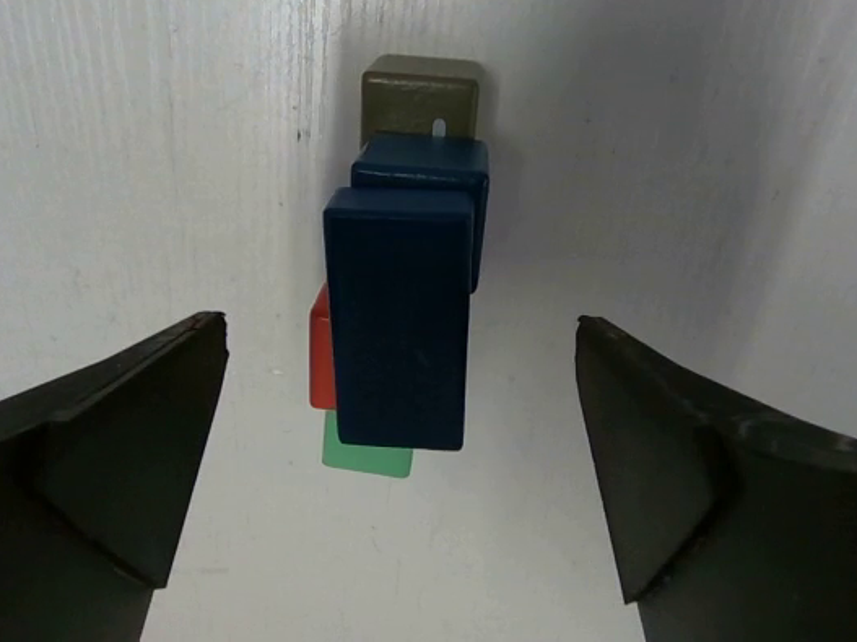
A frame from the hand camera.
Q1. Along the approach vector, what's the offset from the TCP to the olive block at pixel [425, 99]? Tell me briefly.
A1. 4.9 cm along the approach axis.

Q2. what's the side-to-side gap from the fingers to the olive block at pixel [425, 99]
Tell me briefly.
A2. 0.6 cm right, approximately.

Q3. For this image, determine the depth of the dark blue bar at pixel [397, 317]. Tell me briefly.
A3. 13.4 cm from the camera.

